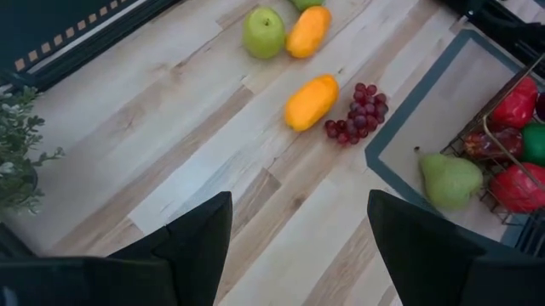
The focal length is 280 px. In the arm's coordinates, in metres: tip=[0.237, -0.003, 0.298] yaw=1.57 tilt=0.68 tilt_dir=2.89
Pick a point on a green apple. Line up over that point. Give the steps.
Green apple: pixel (264, 35)
Where the gripper would land: (241, 233)
Offset right in the image ≈ 0.021 m
Offset up in the image ≈ 0.300 m
Image right, in the arm's axes = (cos(yaw), sin(yaw)) = (cos(1.57), sin(1.57)) = (0.001, 1.000)
Image up, in the arm's axes = (-sin(yaw), cos(yaw)) = (-1.000, 0.001)
Move = offset right * image right + offset up * image up = 0.021 * (0.001, 1.000) + 0.300 * (-1.000, 0.001) = (-0.300, 0.021) m
Target = tip + move = (0.237, -0.003) + (-0.300, 0.021) = (-0.063, 0.018) m
Distance to move = sqrt((-0.300)^2 + 0.021^2) = 0.301 m
Lined up already (within 0.02 m)? 0.301 >= 0.02, so no
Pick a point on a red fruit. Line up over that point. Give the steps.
Red fruit: pixel (371, 88)
Where the gripper would land: (241, 233)
Offset right in the image ≈ 0.207 m
Offset up in the image ≈ 0.233 m
Image right, in the arm's axes = (cos(yaw), sin(yaw)) = (cos(1.57), sin(1.57)) = (0.001, 1.000)
Image up, in the arm's axes = (-sin(yaw), cos(yaw)) = (-1.000, 0.001)
Move = offset right * image right + offset up * image up = 0.207 * (0.001, 1.000) + 0.233 * (-1.000, 0.001) = (-0.233, 0.207) m
Target = tip + move = (0.237, -0.003) + (-0.233, 0.207) = (0.004, 0.204) m
Distance to move = sqrt((-0.233)^2 + 0.207^2) = 0.312 m
Lined up already (within 0.02 m)? 0.312 >= 0.02, so no
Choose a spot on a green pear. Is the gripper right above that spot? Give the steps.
Green pear: pixel (453, 177)
Where the gripper would land: (241, 233)
Offset right in the image ≈ 0.299 m
Offset up in the image ≈ 0.076 m
Image right, in the arm's axes = (cos(yaw), sin(yaw)) = (cos(1.57), sin(1.57)) = (0.001, 1.000)
Image up, in the arm's axes = (-sin(yaw), cos(yaw)) = (-1.000, 0.001)
Move = offset right * image right + offset up * image up = 0.299 * (0.001, 1.000) + 0.076 * (-1.000, 0.001) = (-0.076, 0.299) m
Target = tip + move = (0.237, -0.003) + (-0.076, 0.299) = (0.161, 0.296) m
Distance to move = sqrt((-0.076)^2 + 0.299^2) = 0.309 m
Lined up (within 0.02 m)? 0.309 >= 0.02, so no
